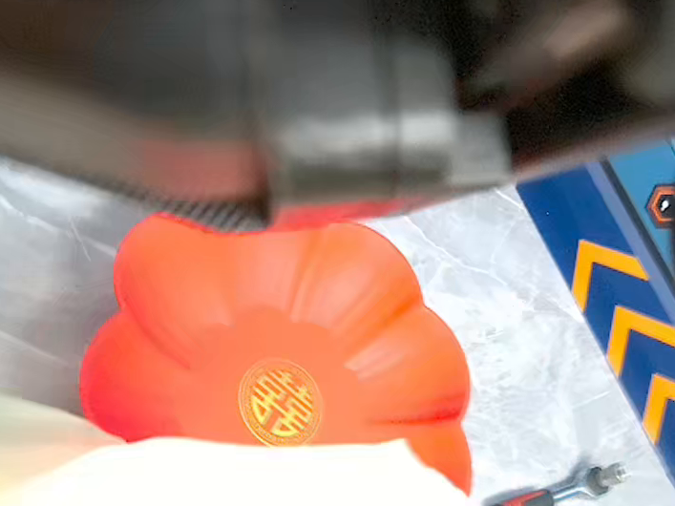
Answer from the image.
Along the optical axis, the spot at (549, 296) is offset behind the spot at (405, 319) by 0.169 metres.
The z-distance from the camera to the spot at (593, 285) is 0.709 metres.
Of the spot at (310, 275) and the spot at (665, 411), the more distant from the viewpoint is the spot at (665, 411).
